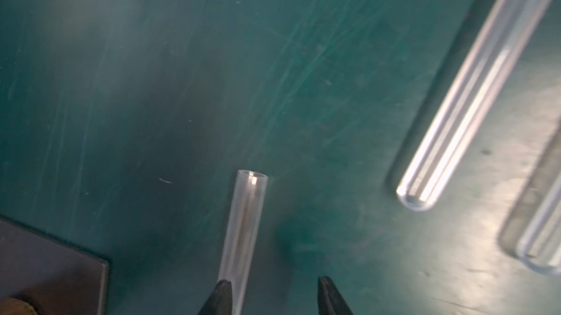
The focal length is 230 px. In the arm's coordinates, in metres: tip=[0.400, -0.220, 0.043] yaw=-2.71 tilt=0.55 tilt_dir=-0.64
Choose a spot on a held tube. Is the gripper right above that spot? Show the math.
Held tube: at (243, 232)
Spot straight below the gripper: (288, 255)
Offset right in the image ≈ -0.024 m
Offset up in the image ≈ 0.009 m
Image right, in the arm's axes = (cos(yaw), sin(yaw)) = (cos(-2.71), sin(-2.71)) = (-0.908, -0.418)
Image up, in the arm's axes = (-sin(yaw), cos(yaw)) = (0.418, -0.908)
Move = offset right × image right + offset up × image up = -0.024 × (-0.908, -0.418) + 0.009 × (0.418, -0.908) = (0.026, 0.002) m
New position = tip + move = (0.400, -0.220) + (0.026, 0.002) = (0.426, -0.218) m
Distance to move = √(0.026² + 0.002²) = 0.026 m
Lined up (within 0.02 m)? 0.026 ≥ 0.02, so no
